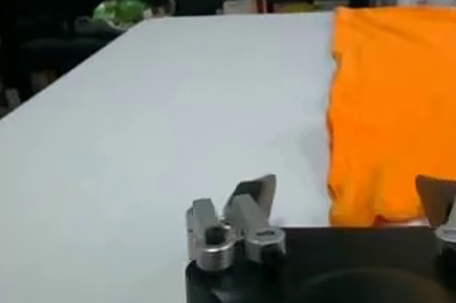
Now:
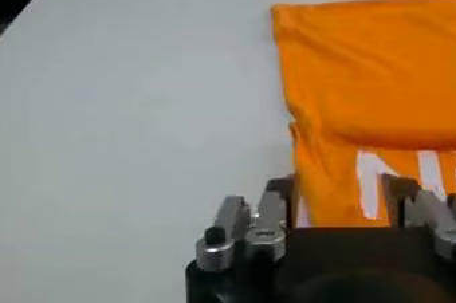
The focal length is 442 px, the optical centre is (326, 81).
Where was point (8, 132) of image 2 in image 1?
[32, 169]
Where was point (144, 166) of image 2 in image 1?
[164, 229]
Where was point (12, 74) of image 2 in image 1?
[63, 110]
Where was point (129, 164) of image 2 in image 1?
[148, 224]
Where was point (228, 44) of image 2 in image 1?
[297, 95]
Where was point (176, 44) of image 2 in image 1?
[239, 92]
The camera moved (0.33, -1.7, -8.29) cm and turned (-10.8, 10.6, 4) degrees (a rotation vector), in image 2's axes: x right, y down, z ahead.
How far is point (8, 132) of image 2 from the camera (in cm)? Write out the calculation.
Match in image 1: (32, 169)
Lens distortion: small
Without the rotation = (32, 169) rotated by (10.8, -10.6, -4) degrees = (-88, 117)
Disparity in x = -88 - 8 = -96 px
Pixels from centre = -88 - 326 = -414 px
Depth = (focal length * move right - pixels from centre * move ahead) / disparity = (442 * 0.33 - (-414) * (-8.29)) / (-96) = (145.86 - 3432.06) / (-96) = -3286.2 / (-96) = 34.2 cm
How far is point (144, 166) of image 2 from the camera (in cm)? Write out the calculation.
Match in image 1: (164, 229)
Lens distortion: small
Without the rotation = (164, 229) rotated by (10.8, -10.6, -4) degrees = (83, 163)
Disparity in x = 83 - 144 = -61 px
Pixels from centre = 83 - 326 = -243 px
Depth = (focal length * move right - pixels from centre * move ahead) / disparity = (442 * 0.33 - (-243) * (-8.29)) / (-61) = (145.86 - 2014.47) / (-61) = -1868.61 / (-61) = 30.6 cm
